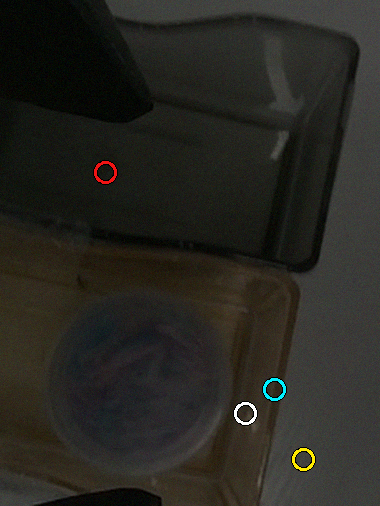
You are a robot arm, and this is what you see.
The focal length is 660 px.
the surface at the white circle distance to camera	194 mm.
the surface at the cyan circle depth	196 mm.
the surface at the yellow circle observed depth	252 mm.
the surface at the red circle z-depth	269 mm.
